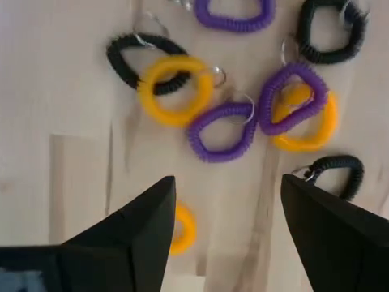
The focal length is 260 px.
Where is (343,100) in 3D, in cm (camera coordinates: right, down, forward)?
(11.3, -3.5, 19.3)

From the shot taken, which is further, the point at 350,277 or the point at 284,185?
the point at 284,185

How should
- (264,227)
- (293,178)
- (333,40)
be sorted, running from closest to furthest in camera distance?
(293,178) < (333,40) < (264,227)

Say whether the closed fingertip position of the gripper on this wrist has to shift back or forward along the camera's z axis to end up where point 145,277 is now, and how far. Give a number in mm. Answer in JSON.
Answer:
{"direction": "back", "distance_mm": 39}

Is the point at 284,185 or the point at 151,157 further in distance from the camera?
the point at 151,157

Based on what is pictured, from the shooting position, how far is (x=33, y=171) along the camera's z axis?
200 millimetres

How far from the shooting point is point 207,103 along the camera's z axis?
18.6 cm

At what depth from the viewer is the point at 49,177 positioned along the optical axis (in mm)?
202

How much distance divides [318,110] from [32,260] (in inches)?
6.94

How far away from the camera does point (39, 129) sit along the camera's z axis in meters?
0.193

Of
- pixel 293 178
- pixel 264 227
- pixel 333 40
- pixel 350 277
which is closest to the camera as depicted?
pixel 350 277

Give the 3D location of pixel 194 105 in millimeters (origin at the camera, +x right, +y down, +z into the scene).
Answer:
(0, -28, 187)

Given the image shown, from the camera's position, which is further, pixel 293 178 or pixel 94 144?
pixel 94 144

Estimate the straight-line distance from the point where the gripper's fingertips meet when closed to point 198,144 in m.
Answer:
0.088

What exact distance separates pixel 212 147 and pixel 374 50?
139mm

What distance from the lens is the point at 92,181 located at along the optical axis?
0.203 metres

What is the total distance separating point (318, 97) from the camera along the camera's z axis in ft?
0.562

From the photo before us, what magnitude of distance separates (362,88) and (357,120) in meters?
0.025

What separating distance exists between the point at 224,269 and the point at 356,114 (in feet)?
0.543

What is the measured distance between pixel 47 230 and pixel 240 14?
0.217m

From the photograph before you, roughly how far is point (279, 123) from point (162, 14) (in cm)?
10.8

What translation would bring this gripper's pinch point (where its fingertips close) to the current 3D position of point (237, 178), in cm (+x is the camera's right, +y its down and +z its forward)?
(1.7, 0.8, 9.7)

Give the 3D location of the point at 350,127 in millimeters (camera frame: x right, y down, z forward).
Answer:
(122, -14, 198)

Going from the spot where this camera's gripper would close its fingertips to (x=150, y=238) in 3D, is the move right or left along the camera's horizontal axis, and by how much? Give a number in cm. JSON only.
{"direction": "left", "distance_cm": 2.8}

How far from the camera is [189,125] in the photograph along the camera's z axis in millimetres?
191

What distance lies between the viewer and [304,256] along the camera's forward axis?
8.6 cm

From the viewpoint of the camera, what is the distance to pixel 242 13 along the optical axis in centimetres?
17.7
